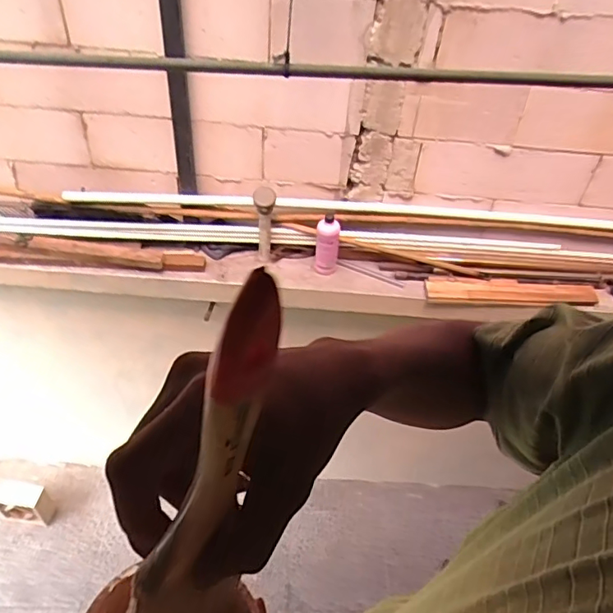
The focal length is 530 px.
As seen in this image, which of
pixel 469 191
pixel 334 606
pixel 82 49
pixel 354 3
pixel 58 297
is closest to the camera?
pixel 354 3

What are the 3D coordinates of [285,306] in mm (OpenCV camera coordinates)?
(-78, -2, 1975)

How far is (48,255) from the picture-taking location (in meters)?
1.88

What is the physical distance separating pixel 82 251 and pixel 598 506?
1894mm

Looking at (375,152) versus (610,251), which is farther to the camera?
(610,251)

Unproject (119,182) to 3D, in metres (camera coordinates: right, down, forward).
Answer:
(-0.661, -0.440, 1.889)

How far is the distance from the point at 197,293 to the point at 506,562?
1766 mm

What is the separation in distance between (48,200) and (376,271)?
1171 millimetres

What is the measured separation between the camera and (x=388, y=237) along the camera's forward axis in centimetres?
193.2

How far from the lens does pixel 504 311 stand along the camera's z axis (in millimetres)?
1971

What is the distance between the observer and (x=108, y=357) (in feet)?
7.55

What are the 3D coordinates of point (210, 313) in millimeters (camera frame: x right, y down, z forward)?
(-376, 27, 2096)

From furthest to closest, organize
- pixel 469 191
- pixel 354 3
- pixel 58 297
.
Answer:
1. pixel 58 297
2. pixel 469 191
3. pixel 354 3

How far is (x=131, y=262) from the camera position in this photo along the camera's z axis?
6.171 feet

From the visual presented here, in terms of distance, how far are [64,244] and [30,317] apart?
445 millimetres

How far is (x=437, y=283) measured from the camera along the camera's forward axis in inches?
75.67

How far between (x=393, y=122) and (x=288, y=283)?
25.45 inches

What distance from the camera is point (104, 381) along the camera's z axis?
7.909 ft

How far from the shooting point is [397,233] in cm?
191.6

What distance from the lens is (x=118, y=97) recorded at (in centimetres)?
165.1

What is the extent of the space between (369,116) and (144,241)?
933 millimetres

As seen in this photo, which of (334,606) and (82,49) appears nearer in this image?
(82,49)

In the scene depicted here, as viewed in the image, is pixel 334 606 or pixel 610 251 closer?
pixel 610 251
